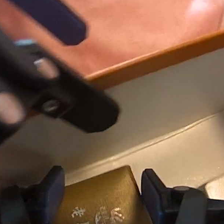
closest between the surface at (200,102) and the gold box seen at (100,211):
the gold box seen at (100,211)
closest between the surface at (180,90) and the surface at (94,110):
the surface at (94,110)
closest between the surface at (36,161) and the surface at (174,40):
the surface at (36,161)
